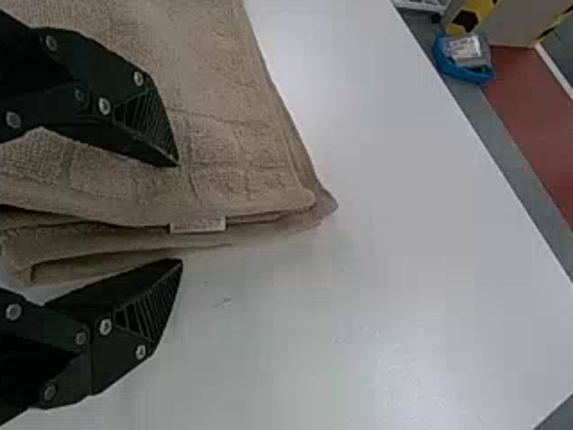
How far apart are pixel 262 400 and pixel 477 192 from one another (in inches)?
9.22

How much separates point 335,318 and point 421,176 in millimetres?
139

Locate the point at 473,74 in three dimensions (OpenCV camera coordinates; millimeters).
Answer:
(932, -700, 1860)

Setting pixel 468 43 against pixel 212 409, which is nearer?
pixel 212 409

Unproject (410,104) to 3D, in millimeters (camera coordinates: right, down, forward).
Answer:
(109, -96, 331)

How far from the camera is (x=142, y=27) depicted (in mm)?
242

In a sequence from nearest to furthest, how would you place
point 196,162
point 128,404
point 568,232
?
1. point 128,404
2. point 196,162
3. point 568,232

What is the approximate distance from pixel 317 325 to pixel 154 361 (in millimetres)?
84

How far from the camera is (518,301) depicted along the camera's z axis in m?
0.270

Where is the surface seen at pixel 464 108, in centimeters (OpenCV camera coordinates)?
(86.1, -51.5, 181.1)

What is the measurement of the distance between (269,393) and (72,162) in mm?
143

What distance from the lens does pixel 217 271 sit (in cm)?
20.9

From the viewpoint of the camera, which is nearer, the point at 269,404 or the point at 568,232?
the point at 269,404

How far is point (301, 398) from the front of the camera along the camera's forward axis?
0.634 ft

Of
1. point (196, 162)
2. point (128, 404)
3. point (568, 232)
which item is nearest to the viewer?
point (128, 404)

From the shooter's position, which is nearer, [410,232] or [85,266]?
[85,266]

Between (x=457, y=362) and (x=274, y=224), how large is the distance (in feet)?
0.463

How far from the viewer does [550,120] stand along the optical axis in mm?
2058

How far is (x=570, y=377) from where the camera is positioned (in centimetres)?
25.6

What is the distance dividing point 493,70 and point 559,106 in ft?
2.079

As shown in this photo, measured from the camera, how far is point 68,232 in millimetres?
184

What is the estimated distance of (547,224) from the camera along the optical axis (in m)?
1.621

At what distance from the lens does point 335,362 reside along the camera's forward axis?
207 mm
